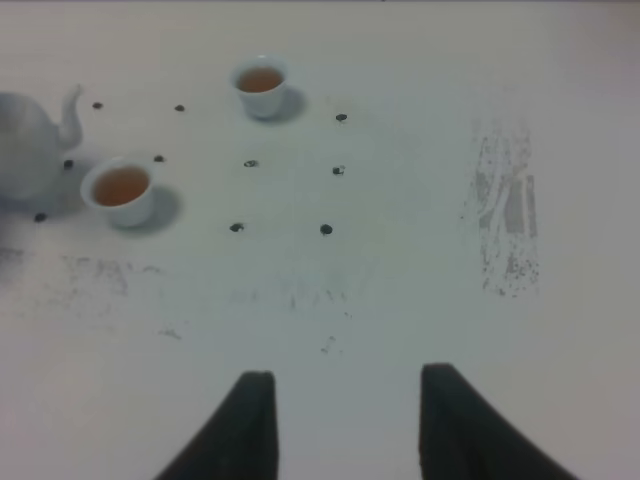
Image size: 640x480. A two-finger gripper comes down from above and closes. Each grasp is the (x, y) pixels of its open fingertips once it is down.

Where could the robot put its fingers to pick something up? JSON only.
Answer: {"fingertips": [[227, 100], [298, 92]]}

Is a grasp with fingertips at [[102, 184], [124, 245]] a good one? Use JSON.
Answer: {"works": true}

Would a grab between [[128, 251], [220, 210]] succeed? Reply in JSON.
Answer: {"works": false, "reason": "slips"}

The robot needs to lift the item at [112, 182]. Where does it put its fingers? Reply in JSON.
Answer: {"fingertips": [[82, 227], [173, 188]]}

